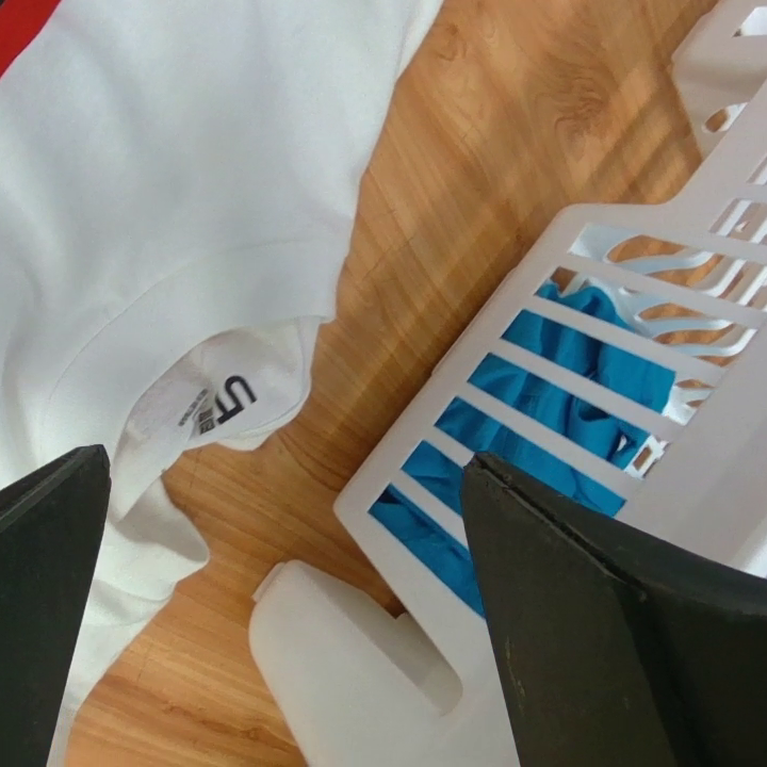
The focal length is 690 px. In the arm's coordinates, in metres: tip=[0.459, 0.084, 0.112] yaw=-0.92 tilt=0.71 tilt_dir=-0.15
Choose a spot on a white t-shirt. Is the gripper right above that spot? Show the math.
White t-shirt: at (111, 222)
Where the gripper would land: (147, 349)
Offset right in the image ≈ -0.005 m
Offset up in the image ≈ 0.039 m
Image right, in the arm's axes = (cos(yaw), sin(yaw)) = (cos(-0.92), sin(-0.92)) = (0.606, -0.796)
Image up, in the arm's axes = (-sin(yaw), cos(yaw)) = (0.796, 0.606)
Move = offset right × image right + offset up × image up = -0.005 × (0.606, -0.796) + 0.039 × (0.796, 0.606) = (0.028, 0.028) m
Target = tip + move = (0.459, 0.084) + (0.028, 0.028) = (0.487, 0.112) m
Length of the move = √(0.028² + 0.028²) = 0.040 m
Lined up (within 0.02 m)? 0.040 ≥ 0.02, so no
